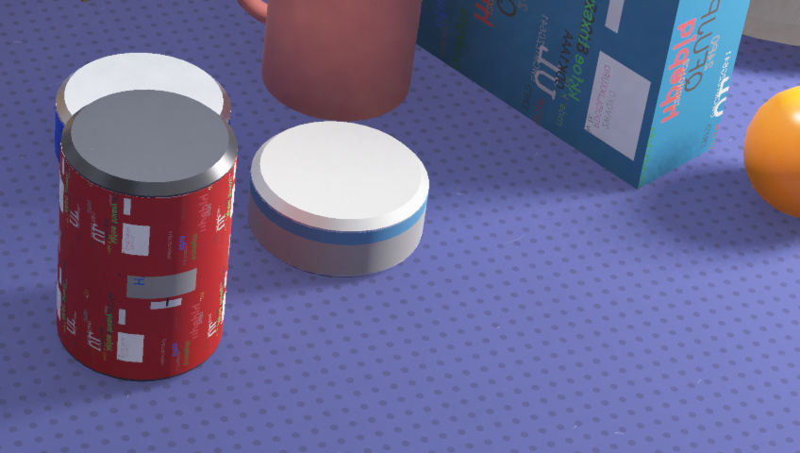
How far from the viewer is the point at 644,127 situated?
1.113 metres

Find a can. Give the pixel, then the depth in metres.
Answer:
(337, 199), 1.043 metres

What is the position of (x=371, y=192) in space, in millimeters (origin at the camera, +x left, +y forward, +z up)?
(13, 1050, 16)

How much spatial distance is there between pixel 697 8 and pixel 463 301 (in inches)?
7.22

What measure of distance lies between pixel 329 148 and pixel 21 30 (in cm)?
21.1

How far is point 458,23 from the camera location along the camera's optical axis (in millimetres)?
1184

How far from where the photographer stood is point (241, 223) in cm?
107.7

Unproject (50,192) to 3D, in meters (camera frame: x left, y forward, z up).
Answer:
(0.168, 1.079, 0.016)

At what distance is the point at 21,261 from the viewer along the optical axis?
1036 millimetres

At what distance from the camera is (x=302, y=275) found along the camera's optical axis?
1052mm

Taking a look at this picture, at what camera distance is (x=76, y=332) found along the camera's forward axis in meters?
0.972

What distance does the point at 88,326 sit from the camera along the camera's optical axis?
3.163 feet

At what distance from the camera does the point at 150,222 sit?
922 mm

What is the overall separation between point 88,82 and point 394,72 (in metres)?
0.160

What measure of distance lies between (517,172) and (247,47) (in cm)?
16.8

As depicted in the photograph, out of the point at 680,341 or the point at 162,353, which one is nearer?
the point at 162,353

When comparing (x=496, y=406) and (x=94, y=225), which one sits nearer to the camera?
(x=94, y=225)

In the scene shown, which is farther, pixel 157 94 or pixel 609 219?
pixel 609 219
